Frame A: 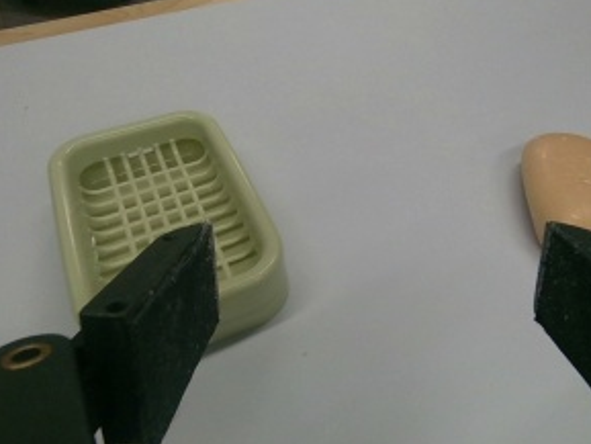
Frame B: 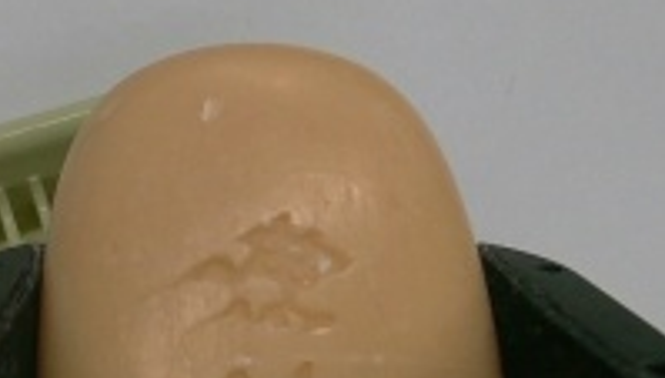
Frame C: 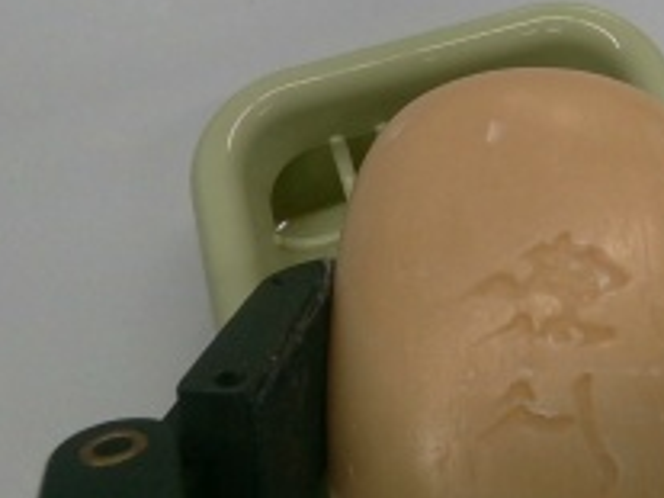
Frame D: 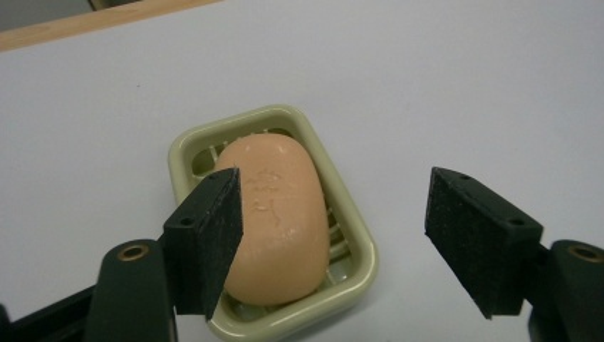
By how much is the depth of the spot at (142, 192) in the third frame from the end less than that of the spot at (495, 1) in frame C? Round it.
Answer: 3 inches.
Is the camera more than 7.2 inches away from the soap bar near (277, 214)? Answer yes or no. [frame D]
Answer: No.
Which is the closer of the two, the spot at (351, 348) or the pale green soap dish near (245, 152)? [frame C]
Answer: The spot at (351, 348).
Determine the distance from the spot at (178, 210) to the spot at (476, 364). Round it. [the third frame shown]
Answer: About 4 inches.
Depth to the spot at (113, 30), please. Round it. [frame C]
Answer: About 7 inches.
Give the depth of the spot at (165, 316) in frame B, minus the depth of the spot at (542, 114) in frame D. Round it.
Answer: -6 inches.
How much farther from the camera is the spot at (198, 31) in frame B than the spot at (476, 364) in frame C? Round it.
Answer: 6 inches.
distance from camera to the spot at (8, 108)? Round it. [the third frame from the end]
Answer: About 8 inches.
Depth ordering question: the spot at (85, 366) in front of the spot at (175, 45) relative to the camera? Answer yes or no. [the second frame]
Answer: Yes.
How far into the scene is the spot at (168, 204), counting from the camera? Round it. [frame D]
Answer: About 8 inches.
